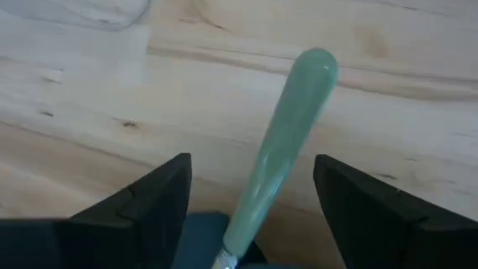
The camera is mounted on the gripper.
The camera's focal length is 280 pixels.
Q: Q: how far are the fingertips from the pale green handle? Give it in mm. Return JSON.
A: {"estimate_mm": 17}
